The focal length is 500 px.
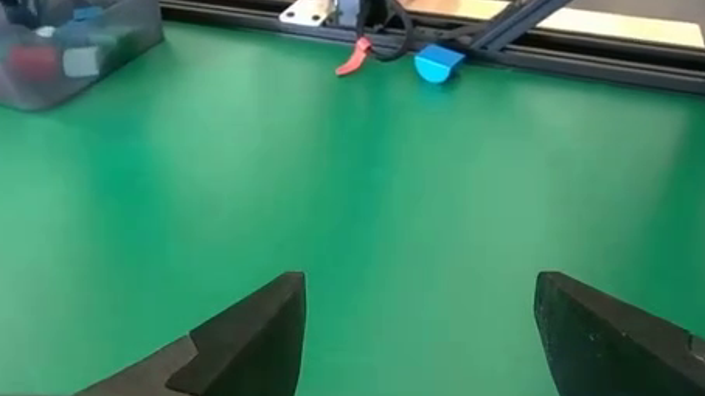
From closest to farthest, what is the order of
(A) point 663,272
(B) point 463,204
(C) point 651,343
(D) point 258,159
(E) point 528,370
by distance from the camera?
(C) point 651,343
(E) point 528,370
(A) point 663,272
(B) point 463,204
(D) point 258,159

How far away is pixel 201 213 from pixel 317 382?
155 mm

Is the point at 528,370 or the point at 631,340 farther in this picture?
the point at 528,370

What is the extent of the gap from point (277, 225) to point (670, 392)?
0.294 metres

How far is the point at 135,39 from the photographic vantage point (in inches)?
21.17

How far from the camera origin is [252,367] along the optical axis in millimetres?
74

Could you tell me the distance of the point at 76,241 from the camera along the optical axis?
33.9cm

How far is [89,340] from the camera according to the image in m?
0.282

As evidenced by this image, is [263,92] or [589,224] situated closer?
[589,224]

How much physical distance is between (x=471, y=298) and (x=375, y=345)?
64 millimetres

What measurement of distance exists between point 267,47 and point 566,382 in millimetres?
507

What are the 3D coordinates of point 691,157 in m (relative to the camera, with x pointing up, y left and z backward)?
(0.031, -0.263, -0.374)

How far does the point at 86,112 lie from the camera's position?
460 millimetres

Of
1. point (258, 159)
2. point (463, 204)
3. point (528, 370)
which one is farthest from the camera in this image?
point (258, 159)

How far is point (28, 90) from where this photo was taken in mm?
451

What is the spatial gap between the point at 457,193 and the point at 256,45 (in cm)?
30.3

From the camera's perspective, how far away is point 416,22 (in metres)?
0.528

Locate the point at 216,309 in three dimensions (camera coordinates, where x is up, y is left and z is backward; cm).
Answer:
(-6.4, 7.8, -29.3)

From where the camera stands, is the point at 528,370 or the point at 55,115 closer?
the point at 528,370

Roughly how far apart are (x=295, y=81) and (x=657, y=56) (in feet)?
1.136

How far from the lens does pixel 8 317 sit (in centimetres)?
29.6

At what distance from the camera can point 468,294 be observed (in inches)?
11.49

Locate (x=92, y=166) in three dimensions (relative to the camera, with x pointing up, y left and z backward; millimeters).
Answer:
(24, 202, -400)
